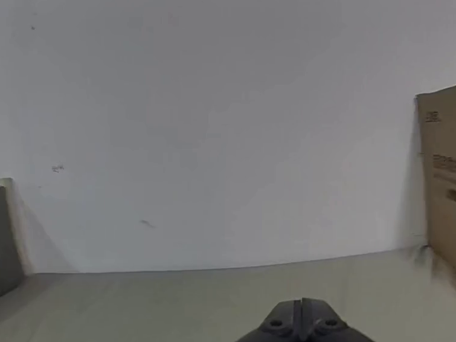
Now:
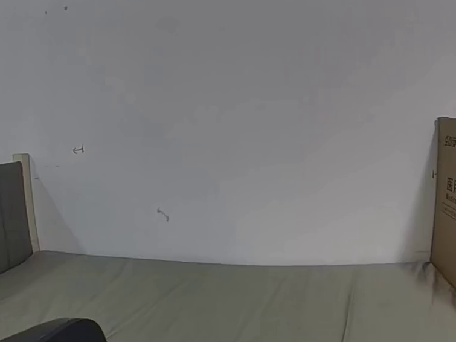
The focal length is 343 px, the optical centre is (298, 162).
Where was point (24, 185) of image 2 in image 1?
[9, 210]
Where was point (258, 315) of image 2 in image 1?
[246, 317]
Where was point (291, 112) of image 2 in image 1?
[265, 106]
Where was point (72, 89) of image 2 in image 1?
[47, 109]
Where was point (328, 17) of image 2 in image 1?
[292, 6]
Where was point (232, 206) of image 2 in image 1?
[215, 208]
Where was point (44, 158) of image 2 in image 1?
[28, 180]
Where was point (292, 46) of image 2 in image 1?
[258, 39]
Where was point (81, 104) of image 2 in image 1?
[57, 122]
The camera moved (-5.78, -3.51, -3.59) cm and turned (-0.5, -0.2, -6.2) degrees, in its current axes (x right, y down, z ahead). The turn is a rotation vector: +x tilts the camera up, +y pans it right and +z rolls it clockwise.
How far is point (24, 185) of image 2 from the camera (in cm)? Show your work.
Same point in image 1: (9, 210)
Lens distortion: too large to triangulate
Depth by eye ~ 105.0 cm
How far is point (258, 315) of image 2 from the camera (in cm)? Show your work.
Same point in image 1: (246, 317)
Lens distortion: too large to triangulate
Depth by eye ~ 78.4 cm
